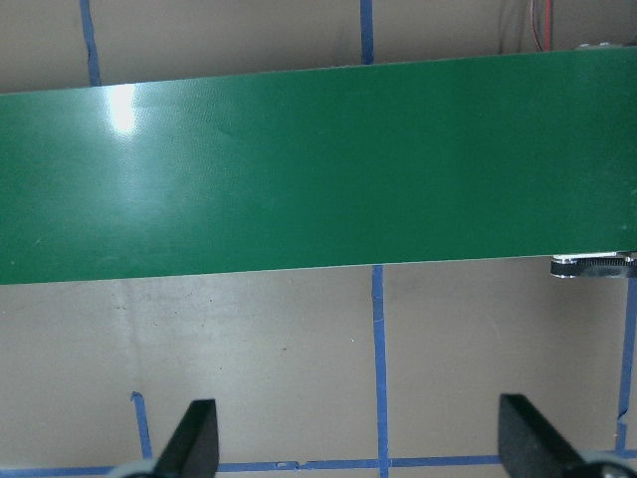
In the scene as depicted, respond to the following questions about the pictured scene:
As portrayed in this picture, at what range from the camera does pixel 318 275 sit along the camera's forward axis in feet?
1.446

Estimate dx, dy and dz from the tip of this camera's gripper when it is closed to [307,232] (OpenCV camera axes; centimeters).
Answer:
(-2.2, -6.3, 19.6)

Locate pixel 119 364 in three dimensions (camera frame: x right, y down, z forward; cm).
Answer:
(-20.3, 12.7, 46.7)

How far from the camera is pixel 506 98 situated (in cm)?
33.2

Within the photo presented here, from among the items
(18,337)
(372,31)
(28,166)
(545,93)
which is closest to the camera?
(545,93)

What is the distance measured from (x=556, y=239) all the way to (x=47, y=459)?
21.55 inches

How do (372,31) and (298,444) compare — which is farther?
(298,444)

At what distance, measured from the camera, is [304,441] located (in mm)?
477

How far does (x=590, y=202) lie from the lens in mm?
345

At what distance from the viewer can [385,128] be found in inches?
13.37

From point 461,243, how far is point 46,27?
15.71 inches

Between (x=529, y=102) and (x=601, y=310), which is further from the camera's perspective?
(x=601, y=310)

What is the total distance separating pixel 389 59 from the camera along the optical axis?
0.398m

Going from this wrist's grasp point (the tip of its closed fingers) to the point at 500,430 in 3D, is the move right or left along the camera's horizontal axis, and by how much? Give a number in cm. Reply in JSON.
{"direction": "right", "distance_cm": 4.4}

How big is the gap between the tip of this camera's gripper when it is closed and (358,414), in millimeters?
332

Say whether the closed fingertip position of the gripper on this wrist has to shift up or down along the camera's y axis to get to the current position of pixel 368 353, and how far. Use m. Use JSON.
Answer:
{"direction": "down", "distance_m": 0.054}

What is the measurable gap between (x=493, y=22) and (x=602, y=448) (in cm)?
42.7

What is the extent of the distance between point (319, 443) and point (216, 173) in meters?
0.300

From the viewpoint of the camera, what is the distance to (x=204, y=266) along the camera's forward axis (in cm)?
36.3

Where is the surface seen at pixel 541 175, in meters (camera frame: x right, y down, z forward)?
(0.164, -0.047, 0.342)

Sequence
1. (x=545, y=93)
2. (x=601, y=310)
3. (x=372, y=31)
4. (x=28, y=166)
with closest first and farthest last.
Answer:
(x=545, y=93) → (x=28, y=166) → (x=372, y=31) → (x=601, y=310)

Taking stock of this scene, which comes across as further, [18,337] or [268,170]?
[18,337]

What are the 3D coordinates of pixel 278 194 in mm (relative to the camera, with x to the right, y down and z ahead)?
(-32, -34, 352)

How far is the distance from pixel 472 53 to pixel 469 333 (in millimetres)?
255

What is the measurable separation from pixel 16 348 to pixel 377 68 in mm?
442

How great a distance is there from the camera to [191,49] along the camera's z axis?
403 mm

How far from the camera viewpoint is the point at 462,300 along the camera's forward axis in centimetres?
44.0
